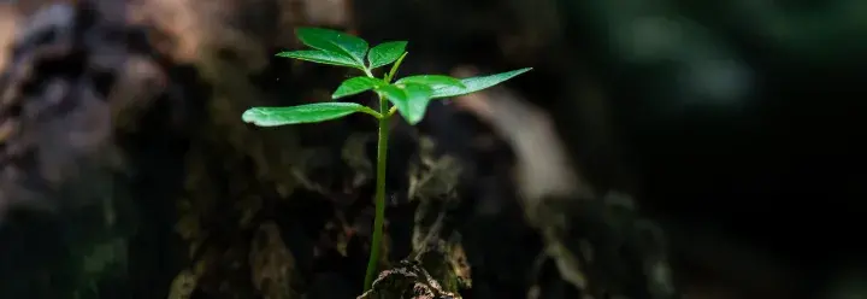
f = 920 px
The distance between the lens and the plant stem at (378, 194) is 11 inches.
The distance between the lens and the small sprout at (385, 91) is 9 inches.
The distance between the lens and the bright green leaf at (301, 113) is 10 inches.
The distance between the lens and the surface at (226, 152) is 14 inches.
